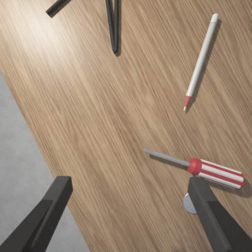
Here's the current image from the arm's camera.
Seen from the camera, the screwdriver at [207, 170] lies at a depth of 0.176 m.
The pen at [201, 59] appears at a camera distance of 0.190 m.
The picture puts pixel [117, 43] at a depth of 0.200 m.
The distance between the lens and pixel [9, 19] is 0.217 m.
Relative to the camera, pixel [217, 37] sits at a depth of 0.196 m.
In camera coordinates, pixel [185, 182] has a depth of 0.197 m.
